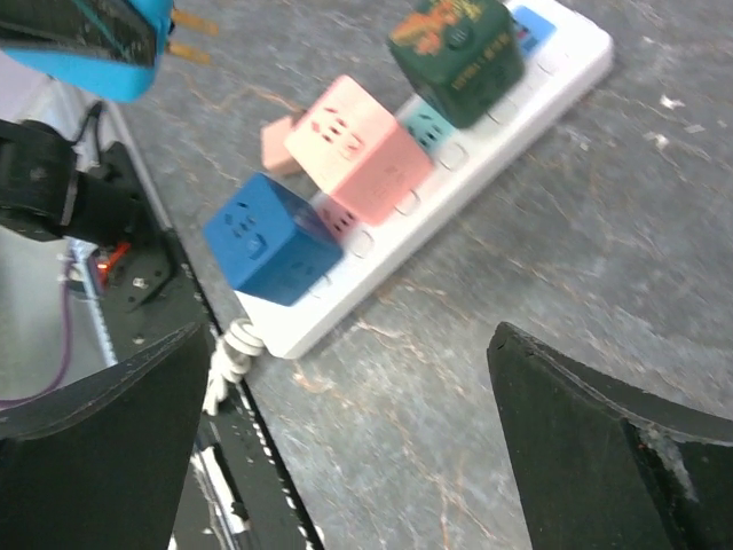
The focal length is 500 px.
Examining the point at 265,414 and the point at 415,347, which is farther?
the point at 265,414

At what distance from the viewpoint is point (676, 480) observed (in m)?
0.07

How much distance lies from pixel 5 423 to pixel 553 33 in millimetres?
342

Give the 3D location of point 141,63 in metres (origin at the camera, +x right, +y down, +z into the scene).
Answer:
(-0.075, -0.070, 0.161)

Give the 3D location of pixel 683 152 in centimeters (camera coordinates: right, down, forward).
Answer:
(18.5, -7.1, 29.2)

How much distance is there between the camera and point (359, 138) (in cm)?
28.7

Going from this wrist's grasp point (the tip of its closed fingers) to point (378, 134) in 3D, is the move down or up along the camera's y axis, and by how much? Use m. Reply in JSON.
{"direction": "up", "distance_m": 0.097}

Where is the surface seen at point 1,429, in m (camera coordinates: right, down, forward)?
(-0.053, 0.023, 0.070)

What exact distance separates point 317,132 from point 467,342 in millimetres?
164

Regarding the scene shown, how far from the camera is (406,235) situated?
32.9cm

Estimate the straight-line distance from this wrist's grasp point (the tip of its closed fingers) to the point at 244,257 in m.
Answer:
0.17

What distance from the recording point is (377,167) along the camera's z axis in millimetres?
294

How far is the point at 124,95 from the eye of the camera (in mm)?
173

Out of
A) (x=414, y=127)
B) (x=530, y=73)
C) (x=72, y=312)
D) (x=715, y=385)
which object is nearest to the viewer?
(x=715, y=385)

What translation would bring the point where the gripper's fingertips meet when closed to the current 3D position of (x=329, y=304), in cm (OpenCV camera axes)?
(-2.1, 0.3, 19.4)

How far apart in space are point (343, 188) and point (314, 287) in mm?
86

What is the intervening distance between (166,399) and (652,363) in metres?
0.26

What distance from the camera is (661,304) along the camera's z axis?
0.28 m

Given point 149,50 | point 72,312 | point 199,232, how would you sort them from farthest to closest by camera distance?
1. point 72,312
2. point 199,232
3. point 149,50

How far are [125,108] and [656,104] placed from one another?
0.53 meters

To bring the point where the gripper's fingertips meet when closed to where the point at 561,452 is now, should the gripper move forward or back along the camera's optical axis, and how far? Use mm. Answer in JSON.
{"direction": "back", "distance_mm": 51}

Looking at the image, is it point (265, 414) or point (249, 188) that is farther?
point (265, 414)

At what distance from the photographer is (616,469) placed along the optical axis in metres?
0.08

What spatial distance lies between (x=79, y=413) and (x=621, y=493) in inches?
3.46

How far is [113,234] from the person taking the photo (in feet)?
1.55

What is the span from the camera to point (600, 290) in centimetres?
29.6

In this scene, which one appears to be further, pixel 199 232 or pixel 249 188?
pixel 199 232
